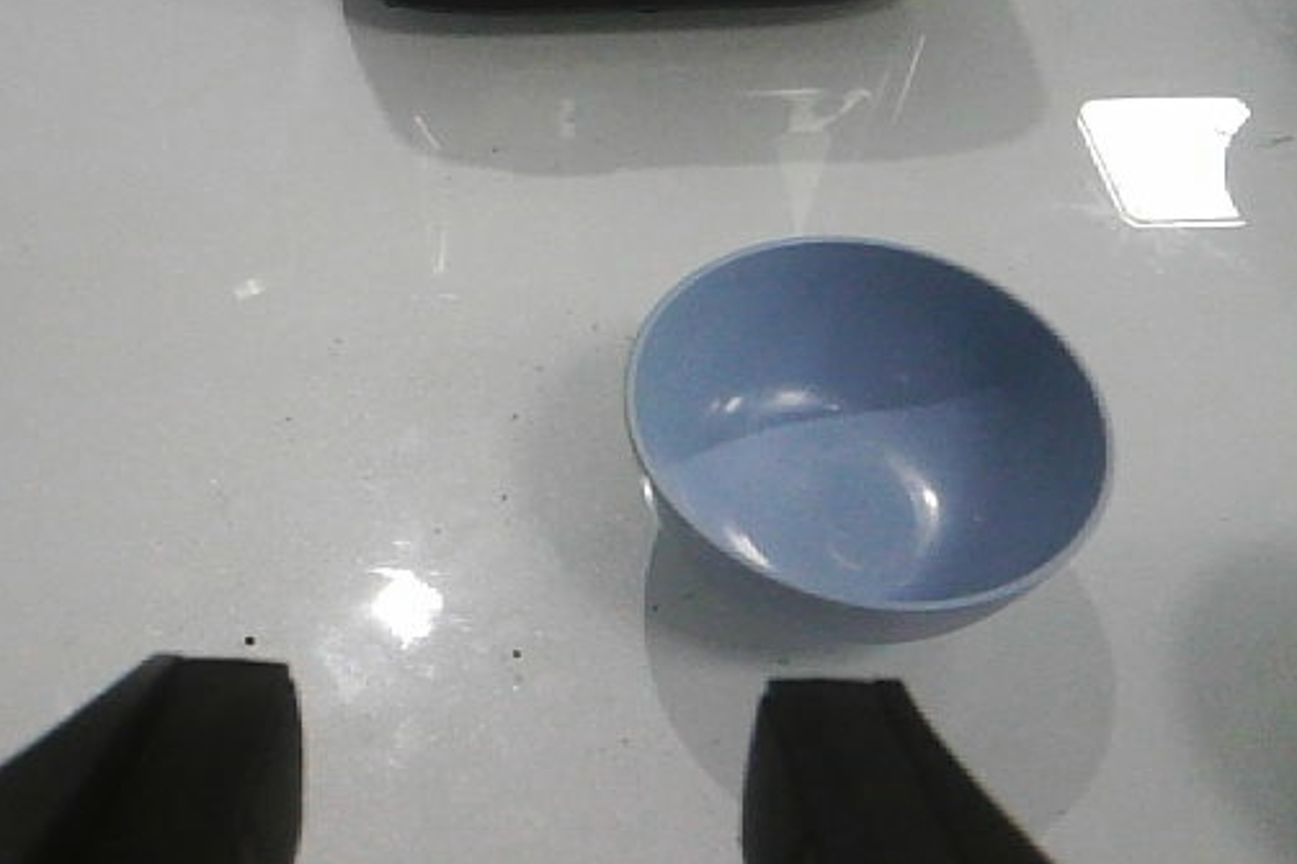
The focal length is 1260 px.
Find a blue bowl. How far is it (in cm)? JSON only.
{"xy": [852, 411], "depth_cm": 41.4}
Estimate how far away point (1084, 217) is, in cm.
48.5
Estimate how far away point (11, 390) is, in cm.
42.5
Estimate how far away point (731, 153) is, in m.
0.506
